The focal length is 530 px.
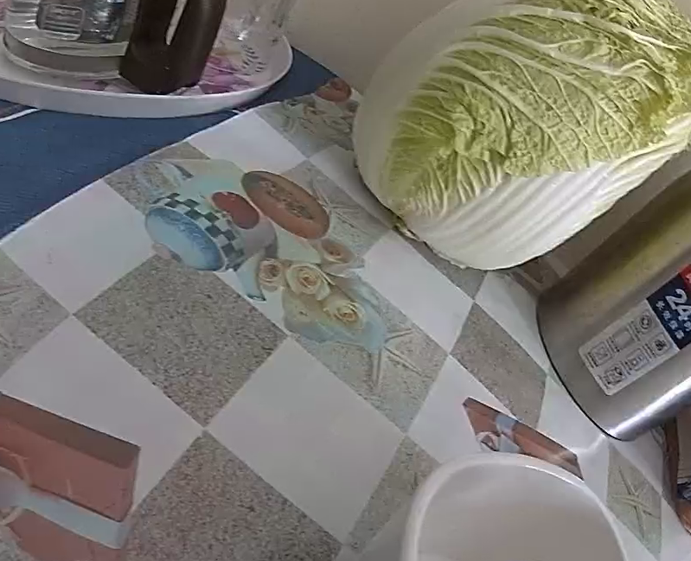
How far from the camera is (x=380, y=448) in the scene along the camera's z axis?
0.211 metres

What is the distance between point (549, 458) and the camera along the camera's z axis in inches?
10.38

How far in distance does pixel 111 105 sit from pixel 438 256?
8.34 inches

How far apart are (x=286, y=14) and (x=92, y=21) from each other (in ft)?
0.515

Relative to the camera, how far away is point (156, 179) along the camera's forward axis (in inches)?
9.77

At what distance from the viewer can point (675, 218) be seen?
10.65 inches

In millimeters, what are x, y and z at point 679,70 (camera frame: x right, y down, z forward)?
(156, -112, 204)

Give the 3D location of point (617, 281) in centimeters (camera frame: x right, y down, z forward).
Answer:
(16.6, -0.9, 29.8)

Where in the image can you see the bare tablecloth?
[169,436]

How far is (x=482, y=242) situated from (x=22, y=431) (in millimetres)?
237

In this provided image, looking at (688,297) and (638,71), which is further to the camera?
(688,297)

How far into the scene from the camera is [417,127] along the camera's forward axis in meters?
0.254

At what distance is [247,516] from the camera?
0.164 m

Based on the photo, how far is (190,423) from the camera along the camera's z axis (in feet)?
0.579

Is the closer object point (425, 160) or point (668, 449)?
point (425, 160)

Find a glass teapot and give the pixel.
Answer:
(100, 0)

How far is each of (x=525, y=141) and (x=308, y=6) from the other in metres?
0.275

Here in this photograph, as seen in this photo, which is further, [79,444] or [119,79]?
[119,79]

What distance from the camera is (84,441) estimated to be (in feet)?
0.502
